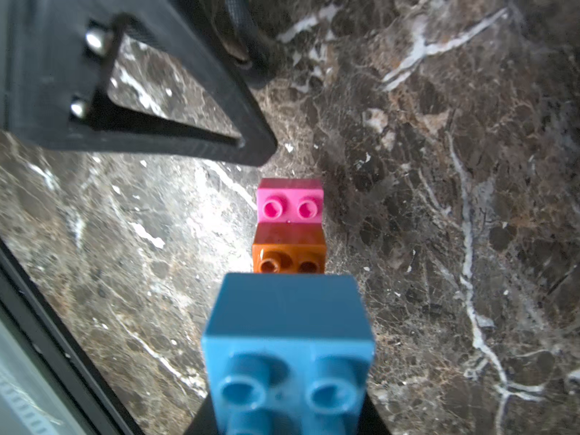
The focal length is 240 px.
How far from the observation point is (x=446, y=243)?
173mm

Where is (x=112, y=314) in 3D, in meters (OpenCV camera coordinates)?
(-0.169, 0.085, 0.224)

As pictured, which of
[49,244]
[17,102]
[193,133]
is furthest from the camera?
[49,244]

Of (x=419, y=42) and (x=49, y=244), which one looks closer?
(x=419, y=42)

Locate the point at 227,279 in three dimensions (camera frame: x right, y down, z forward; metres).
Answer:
(-0.015, 0.014, 0.059)

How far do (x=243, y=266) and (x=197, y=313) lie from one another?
0.204 feet

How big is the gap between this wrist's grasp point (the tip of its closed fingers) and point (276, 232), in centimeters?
4.9

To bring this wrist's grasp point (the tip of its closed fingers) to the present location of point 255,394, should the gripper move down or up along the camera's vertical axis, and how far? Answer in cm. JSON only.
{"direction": "up", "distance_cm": 1.8}

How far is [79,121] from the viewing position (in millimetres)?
74

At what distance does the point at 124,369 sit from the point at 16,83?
0.874 feet

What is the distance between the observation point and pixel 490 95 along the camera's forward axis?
0.499ft

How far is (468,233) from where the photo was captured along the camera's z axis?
17.0 cm

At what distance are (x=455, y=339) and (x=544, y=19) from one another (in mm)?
195

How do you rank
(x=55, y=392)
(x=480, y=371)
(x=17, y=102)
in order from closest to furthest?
(x=17, y=102)
(x=480, y=371)
(x=55, y=392)

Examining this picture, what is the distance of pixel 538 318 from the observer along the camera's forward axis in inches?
6.93

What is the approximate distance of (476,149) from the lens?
159 millimetres

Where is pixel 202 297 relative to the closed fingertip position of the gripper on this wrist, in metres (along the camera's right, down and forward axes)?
(-0.073, 0.012, 0.113)

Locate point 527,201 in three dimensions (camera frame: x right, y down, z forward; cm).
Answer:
(15.2, -1.0, 16.2)

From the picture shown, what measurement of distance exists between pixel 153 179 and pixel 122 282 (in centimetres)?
9.7

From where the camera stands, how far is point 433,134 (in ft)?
0.53

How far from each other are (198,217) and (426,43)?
187mm

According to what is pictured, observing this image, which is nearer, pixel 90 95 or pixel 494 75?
pixel 90 95

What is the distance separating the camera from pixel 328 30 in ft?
0.51

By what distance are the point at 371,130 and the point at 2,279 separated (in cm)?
36.0

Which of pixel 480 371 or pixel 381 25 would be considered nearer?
pixel 381 25

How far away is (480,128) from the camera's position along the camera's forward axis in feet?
0.51

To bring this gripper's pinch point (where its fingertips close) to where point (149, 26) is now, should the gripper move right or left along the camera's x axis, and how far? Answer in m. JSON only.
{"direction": "left", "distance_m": 0.032}
